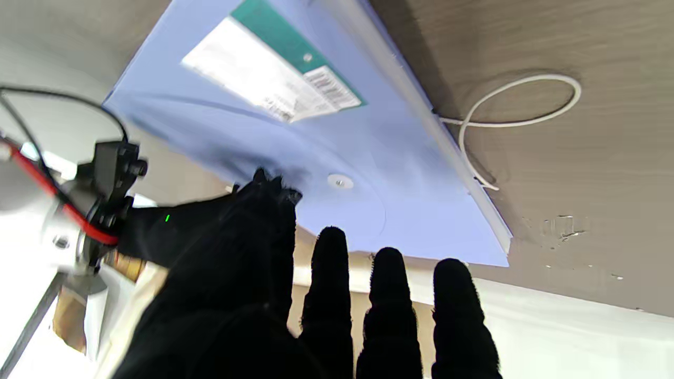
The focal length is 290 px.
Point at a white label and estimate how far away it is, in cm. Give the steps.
Location: (233, 58)
Edge pixels: (204, 38), (317, 115)
Size in the image = sqrt((317 - 204)^2 + (115 - 38)^2) = 137 px
Actual size: about 7.0 cm
Distance from the camera = focal length * actual size / size in the image = 290 * 7.0 / 137 = 14.8 cm
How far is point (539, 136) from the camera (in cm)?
15.8
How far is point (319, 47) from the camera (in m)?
0.122
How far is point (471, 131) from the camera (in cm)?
17.3
